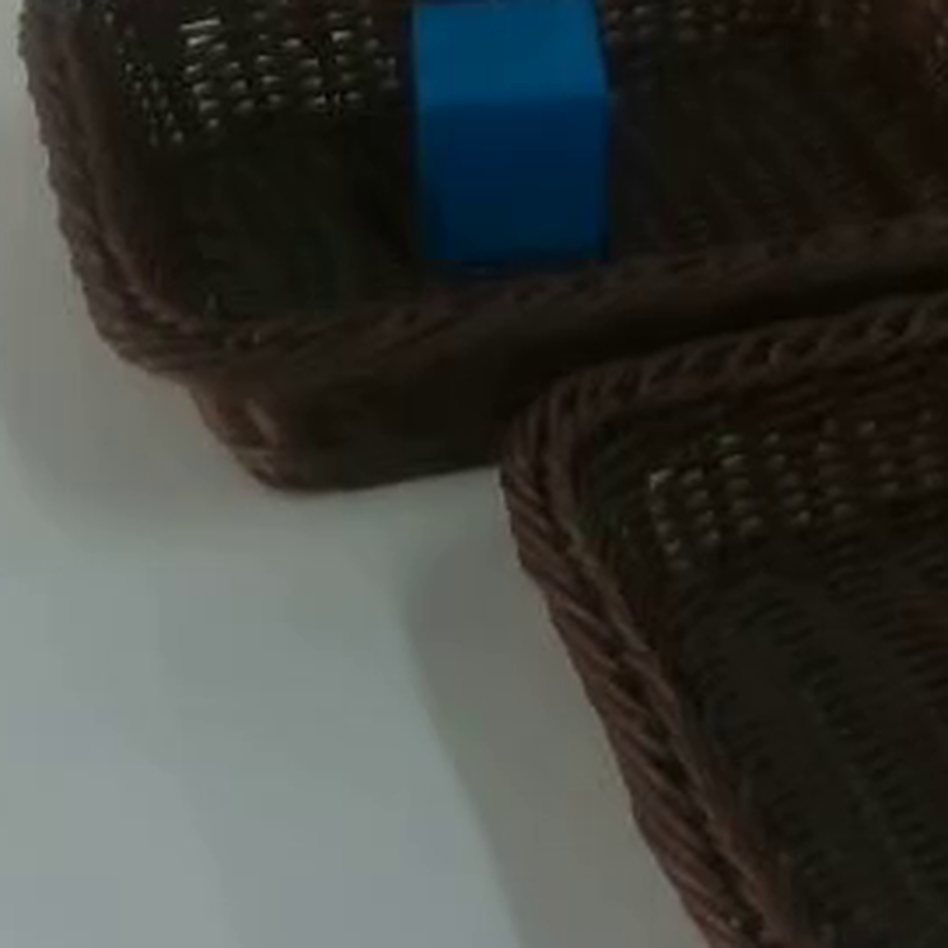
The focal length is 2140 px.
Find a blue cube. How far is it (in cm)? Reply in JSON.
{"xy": [508, 68], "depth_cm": 56.3}
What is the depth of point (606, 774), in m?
0.50
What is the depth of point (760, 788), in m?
0.48
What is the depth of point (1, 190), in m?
0.66
